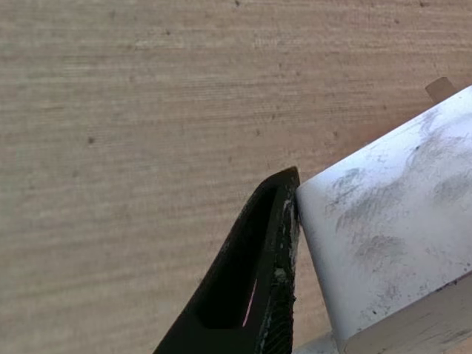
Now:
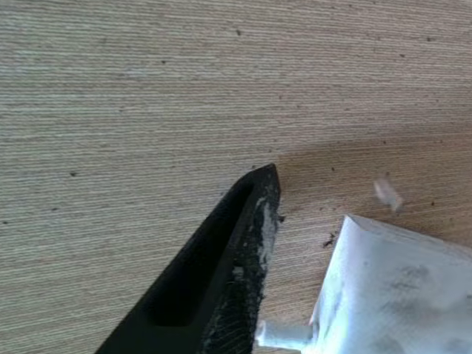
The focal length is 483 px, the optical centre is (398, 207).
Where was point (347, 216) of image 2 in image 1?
moved
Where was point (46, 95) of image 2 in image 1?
[62, 66]
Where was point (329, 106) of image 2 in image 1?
[328, 72]
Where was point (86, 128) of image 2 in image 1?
[100, 97]
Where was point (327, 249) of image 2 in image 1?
moved
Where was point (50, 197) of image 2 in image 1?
[70, 163]
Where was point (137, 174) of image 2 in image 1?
[149, 141]
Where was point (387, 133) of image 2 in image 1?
[386, 98]
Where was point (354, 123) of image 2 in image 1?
[354, 89]
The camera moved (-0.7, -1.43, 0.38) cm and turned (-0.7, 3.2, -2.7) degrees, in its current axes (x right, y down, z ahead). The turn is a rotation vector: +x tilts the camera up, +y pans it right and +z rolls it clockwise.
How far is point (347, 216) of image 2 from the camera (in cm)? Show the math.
In image 1: it moved, so can't triangulate
Depth by eye: about 14.5 cm
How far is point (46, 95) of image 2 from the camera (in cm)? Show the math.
In image 1: (62, 66)
Lens distortion: too large to triangulate
Depth by eye: about 10.6 cm
